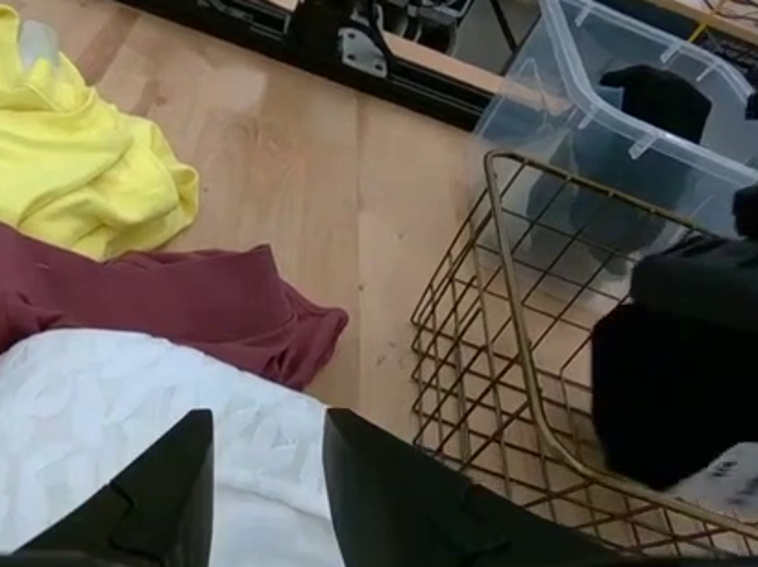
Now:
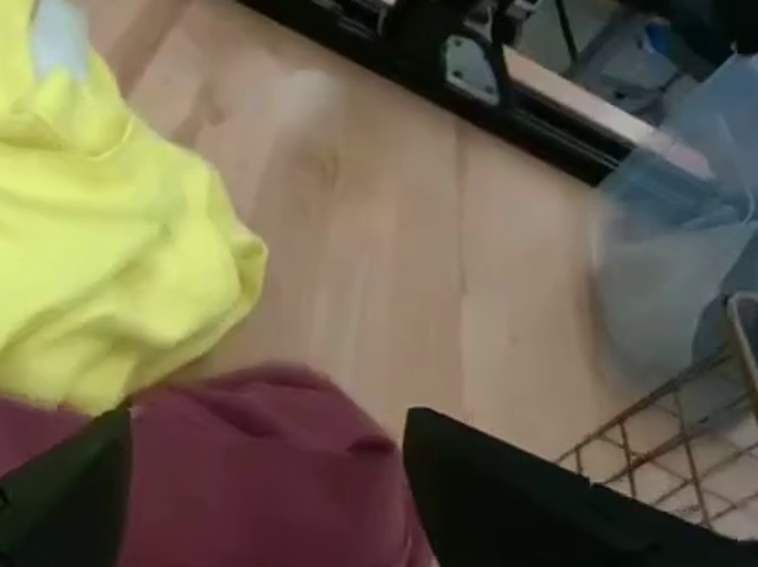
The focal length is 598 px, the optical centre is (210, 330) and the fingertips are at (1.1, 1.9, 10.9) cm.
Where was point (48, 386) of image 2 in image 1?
[54, 240]
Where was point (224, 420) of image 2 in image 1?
[160, 262]
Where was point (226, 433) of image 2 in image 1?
[159, 265]
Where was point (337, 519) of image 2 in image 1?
[243, 298]
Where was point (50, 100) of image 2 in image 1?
[37, 77]
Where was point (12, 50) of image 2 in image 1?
[6, 56]
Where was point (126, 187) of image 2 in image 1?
[91, 131]
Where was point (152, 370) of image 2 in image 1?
[125, 247]
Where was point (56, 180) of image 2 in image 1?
[45, 128]
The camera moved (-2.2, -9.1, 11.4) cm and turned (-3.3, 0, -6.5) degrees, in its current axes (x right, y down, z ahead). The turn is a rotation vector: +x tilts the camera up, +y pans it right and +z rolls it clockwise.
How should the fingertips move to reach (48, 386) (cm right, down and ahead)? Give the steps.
Same point in image 1: (54, 240)
Lens distortion: small
Corrected for the turn = (54, 240) rotated by (3.3, 0, 6.5) degrees = (66, 187)
Shift in y = 187 - 386 = -199 px
Pixels from centre = 187 - 330 = -143 px
Depth = (focal length × move down - pixels from centre × move ahead) / shift = (598 × (-9.1) - (-143) × 11.4) / (-199) = (-5441.8 - (-1630.2)) / (-199) = -3811.6 / (-199) = 19.2 cm
Right of the camera = (x - centre x) × depth / focal length = (48 - 210) × 19.2 / 598 = -5.2 cm
Down from the camera = (y - centre y) × depth / focal length = (386 - 330) × 19.2 / 598 = 1.8 cm
From the fingertips = (right, down, depth) - fingertips = (-5.2, 1.8, 19.2) - (1.1, 1.9, 10.9) = (-6.3, -0.1, 8.3) cm
Between the fingers? no
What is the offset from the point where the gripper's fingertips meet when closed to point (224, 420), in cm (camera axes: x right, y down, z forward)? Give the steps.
Same point in image 1: (160, 262)
Lens distortion: small
Corrected for the turn = (160, 262) rotated by (3.3, 0, 6.5) degrees = (170, 222)
Shift in y = 222 - 420 = -198 px
Pixels from centre = 222 - 330 = -108 px
Depth = (focal length × move down - pixels from centre × move ahead) / shift = (598 × (-9.1) - (-108) × 11.4) / (-198) = (-5441.8 - (-1231.2)) / (-198) = -4210.6 / (-198) = 21.3 cm
Right of the camera = (x - centre x) × depth / focal length = (224 - 210) × 21.3 / 598 = 0.5 cm
Down from the camera = (y - centre y) × depth / focal length = (420 - 330) × 21.3 / 598 = 3.2 cm
From the fingertips = (right, down, depth) - fingertips = (0.5, 3.2, 21.3) - (1.1, 1.9, 10.9) = (-0.6, 1.3, 10.4) cm
Between the fingers? no
